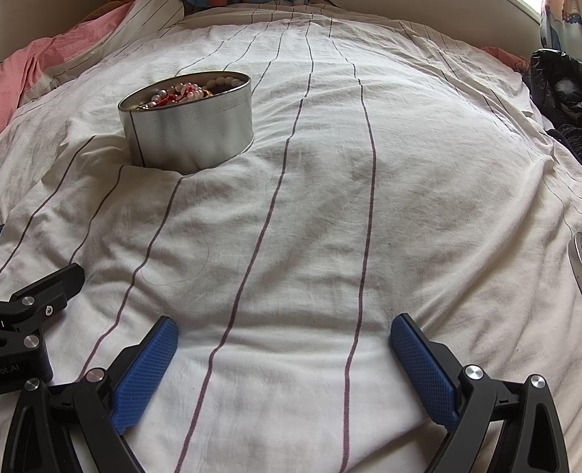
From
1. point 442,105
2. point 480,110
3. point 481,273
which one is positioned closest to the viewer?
point 481,273

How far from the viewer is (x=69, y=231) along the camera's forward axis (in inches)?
4.78

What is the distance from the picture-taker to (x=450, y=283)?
0.110 metres

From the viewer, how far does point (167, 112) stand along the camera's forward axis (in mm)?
128

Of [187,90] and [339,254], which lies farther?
[187,90]

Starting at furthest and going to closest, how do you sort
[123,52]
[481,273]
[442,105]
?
1. [123,52]
2. [442,105]
3. [481,273]

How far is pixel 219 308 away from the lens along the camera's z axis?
0.357 feet

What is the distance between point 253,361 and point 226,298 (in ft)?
0.100

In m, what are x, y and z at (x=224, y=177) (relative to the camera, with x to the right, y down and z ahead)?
(-0.038, -0.034, 0.145)

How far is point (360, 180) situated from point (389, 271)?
0.181 ft

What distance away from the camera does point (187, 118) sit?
134 mm

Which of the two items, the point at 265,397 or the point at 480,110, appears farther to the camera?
the point at 480,110

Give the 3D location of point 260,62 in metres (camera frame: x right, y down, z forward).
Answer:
(-0.039, -0.230, 0.291)

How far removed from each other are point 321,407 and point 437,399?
4.0cm

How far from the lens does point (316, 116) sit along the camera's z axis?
192 millimetres

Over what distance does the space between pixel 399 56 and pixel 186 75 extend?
1.667 feet

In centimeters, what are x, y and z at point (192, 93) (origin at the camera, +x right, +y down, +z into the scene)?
(-7.0, -10.5, 16.2)

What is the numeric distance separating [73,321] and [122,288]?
0.032 m

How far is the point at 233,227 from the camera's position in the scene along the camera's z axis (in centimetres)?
12.9

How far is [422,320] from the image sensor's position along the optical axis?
10.1cm

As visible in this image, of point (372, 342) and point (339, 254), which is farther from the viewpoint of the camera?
point (339, 254)

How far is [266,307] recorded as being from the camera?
0.359 ft

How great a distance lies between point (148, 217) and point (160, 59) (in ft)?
1.245
